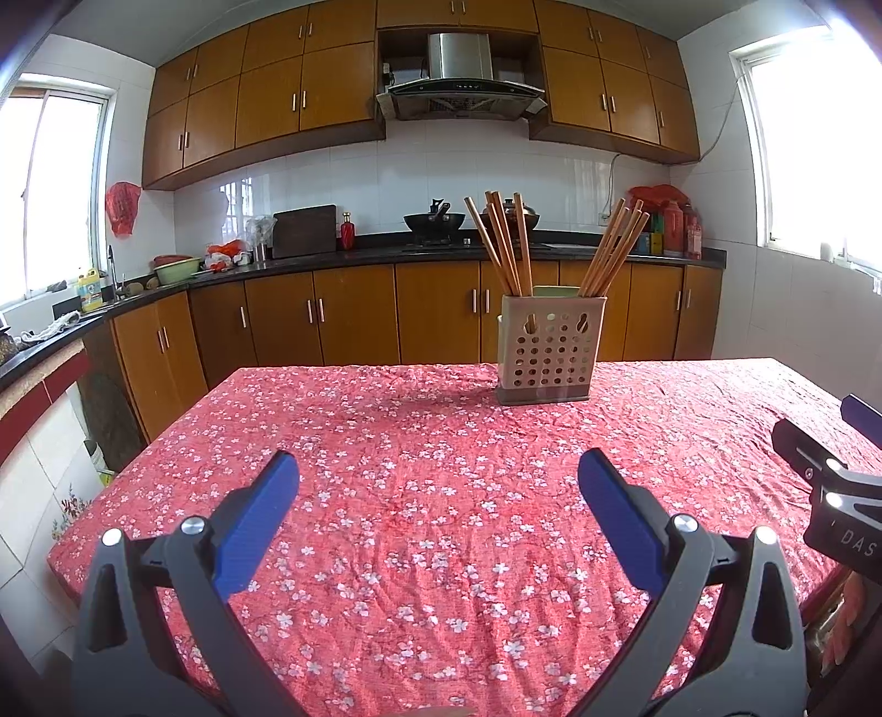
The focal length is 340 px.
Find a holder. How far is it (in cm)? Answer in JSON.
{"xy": [549, 332], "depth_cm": 39.1}
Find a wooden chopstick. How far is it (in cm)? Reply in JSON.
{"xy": [485, 240], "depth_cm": 34.4}
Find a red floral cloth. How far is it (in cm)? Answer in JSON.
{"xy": [439, 561], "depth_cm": 21.1}
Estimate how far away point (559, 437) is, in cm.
35.2
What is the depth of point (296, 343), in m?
1.537
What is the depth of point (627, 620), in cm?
14.3
